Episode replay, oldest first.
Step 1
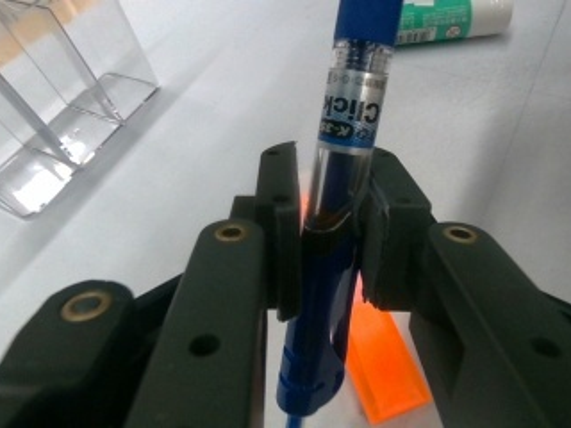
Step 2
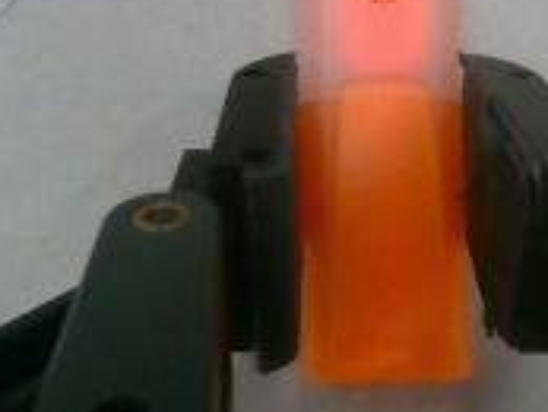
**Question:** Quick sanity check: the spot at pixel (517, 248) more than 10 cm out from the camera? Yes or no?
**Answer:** No

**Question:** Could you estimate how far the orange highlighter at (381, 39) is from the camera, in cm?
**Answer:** 9 cm

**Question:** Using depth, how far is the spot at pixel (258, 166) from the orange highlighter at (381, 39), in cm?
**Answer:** 3 cm

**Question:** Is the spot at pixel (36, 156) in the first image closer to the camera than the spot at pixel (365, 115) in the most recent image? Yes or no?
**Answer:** No

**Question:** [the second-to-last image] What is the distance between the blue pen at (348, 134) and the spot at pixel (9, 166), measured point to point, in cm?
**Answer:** 20 cm

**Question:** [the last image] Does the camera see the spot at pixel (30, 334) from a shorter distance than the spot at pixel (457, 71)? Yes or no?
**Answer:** Yes

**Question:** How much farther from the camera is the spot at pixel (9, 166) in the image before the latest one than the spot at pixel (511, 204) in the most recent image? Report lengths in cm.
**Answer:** 13 cm

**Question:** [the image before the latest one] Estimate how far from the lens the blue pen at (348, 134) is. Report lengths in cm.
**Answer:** 9 cm

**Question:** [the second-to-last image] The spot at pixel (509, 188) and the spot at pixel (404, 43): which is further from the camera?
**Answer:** The spot at pixel (404, 43)

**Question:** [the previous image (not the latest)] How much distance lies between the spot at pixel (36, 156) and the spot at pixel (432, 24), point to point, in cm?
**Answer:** 25 cm

